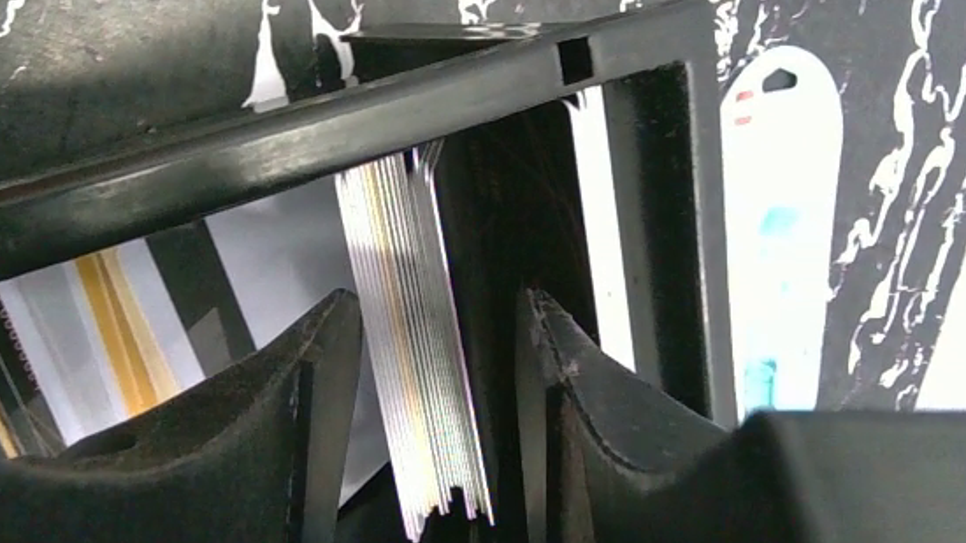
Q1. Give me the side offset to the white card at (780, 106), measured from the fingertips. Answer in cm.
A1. right: 12.2 centimeters

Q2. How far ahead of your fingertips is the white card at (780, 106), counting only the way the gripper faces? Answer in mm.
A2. 125 millimeters

